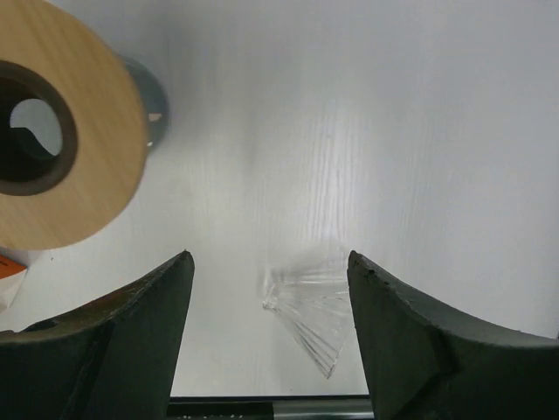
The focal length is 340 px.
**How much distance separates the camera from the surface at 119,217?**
32.0 cm

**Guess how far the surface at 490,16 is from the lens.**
28.5 cm

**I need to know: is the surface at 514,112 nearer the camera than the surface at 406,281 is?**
yes

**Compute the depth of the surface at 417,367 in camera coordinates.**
7.6 cm

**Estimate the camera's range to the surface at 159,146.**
30.2 cm

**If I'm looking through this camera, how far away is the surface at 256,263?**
34.4 cm

